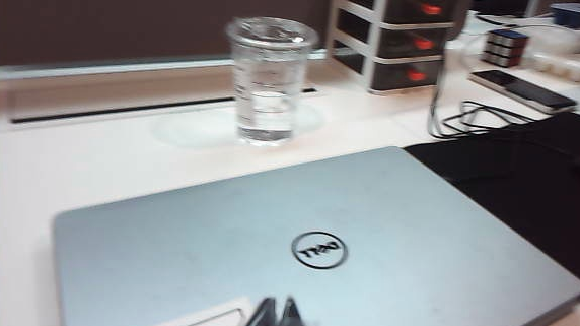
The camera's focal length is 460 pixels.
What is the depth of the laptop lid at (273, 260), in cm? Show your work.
Real size ≈ 34.5 cm
Opposite edges: (58, 263), (549, 258)
Apparent size = √((549 - 58)² + (263 - 258)²) = 491 px
Depth = focal length × real size / apparent size = 460 × 34.5 / 491 = 32.3 cm
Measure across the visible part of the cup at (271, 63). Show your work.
Real size ≈ 13.6 cm
Opposite edges: (271, 17), (271, 144)
Apparent size = 144 - 17 = 127 px
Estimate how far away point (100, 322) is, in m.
0.256
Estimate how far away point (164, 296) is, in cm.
27.8
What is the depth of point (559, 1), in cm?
103.1
